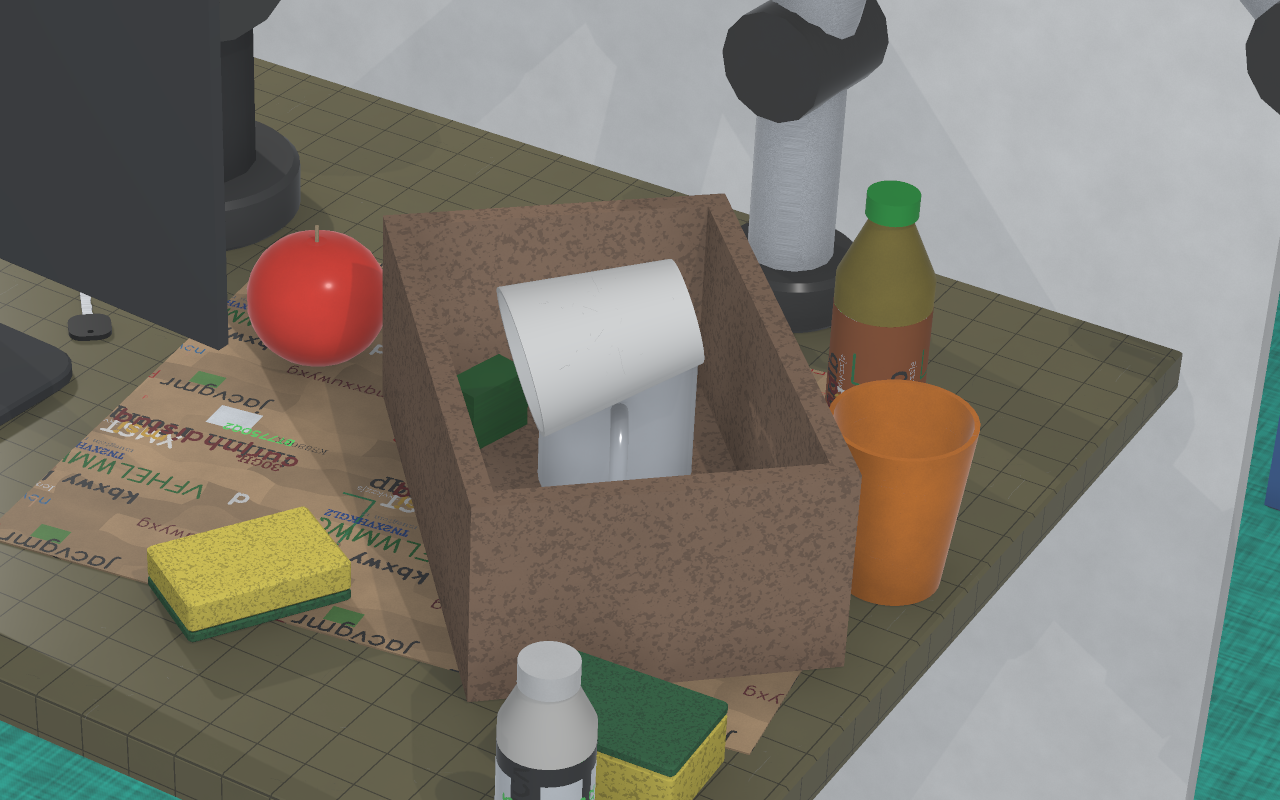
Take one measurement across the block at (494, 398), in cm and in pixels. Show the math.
Real size ≈ 4.3 cm
Edges: (482, 363), (506, 434)
Apparent size = √((506 - 482)² + (434 - 363)²) = 75 px
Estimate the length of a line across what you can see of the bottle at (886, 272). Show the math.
Real size ≈ 11.3 cm
Edges: (876, 380), (895, 181)
Apparent size = √((895 - 876)² + (380 - 181)²) = 200 px
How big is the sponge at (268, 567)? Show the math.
Real size ≈ 9.9 cm
Edges: (158, 597), (339, 548)
Apparent size = √((339 - 158)² + (597 - 548)²) = 188 px
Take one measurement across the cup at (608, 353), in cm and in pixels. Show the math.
Real size ≈ 6.9 cm
Edges: (585, 273), (622, 399)
Apparent size = √((622 - 585)² + (399 - 273)²) = 131 px
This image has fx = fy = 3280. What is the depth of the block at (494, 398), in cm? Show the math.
Depth = focal length × real size / apparent size = 3280 × 4.3 / 75 = 188.1 cm
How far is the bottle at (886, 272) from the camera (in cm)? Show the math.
Depth = focal length × real size / apparent size = 3280 × 11.3 / 200 = 185.3 cm
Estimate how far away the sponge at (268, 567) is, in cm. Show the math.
Depth = focal length × real size / apparent size = 3280 × 9.9 / 188 = 172.7 cm
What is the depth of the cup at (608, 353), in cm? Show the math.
Depth = focal length × real size / apparent size = 3280 × 6.9 / 131 = 172.8 cm
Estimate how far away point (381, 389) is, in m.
1.932
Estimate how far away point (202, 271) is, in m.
1.704
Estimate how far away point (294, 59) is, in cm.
245.6
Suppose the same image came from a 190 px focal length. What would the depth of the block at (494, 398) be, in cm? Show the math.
Depth = focal length × real size / apparent size = 190 × 4.3 / 75 = 10.9 cm
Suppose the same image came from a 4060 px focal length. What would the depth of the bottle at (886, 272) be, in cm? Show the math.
Depth = focal length × real size / apparent size = 4060 × 11.3 / 200 = 229.4 cm
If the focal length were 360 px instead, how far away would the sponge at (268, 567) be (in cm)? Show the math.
Depth = focal length × real size / apparent size = 360 × 9.9 / 188 = 19.0 cm
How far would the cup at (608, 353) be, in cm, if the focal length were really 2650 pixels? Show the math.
Depth = focal length × real size / apparent size = 2650 × 6.9 / 131 = 139.6 cm
